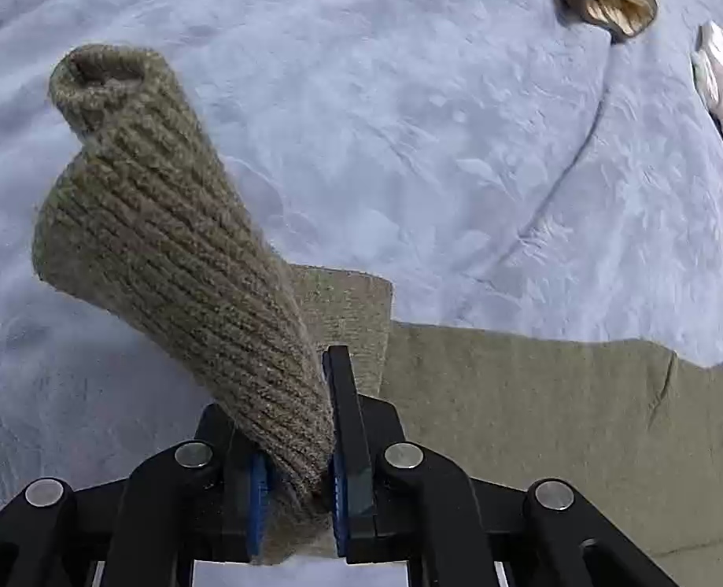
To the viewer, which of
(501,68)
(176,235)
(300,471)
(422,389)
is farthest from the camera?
(501,68)

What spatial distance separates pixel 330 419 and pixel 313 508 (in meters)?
0.020

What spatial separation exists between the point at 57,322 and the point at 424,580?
20.8 centimetres

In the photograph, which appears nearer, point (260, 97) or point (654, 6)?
point (260, 97)

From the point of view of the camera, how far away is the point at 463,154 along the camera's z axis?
323mm

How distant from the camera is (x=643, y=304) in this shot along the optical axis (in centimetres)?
35.0

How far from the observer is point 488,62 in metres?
0.368

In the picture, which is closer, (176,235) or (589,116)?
(176,235)

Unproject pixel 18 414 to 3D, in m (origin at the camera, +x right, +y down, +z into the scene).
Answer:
(-0.155, 0.062, 0.180)

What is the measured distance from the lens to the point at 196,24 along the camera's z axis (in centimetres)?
27.2

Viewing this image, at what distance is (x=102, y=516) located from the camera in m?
0.065

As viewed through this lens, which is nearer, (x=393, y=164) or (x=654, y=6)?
(x=393, y=164)

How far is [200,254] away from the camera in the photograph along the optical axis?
0.211ft

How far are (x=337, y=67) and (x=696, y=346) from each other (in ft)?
1.283

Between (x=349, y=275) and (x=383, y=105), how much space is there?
173 mm

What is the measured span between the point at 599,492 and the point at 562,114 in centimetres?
30.1

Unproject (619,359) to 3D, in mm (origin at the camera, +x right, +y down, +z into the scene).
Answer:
(192, 53, 322)

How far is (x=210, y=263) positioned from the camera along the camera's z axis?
65 mm

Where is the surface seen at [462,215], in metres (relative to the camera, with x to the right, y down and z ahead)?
(0.065, -0.048, 0.304)

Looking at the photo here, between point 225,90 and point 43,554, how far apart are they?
27.1 centimetres

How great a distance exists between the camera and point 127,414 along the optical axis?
0.661 feet

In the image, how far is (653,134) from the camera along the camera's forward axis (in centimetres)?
43.1

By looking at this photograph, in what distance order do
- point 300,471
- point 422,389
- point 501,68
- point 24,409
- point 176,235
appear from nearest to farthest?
point 176,235
point 300,471
point 24,409
point 422,389
point 501,68
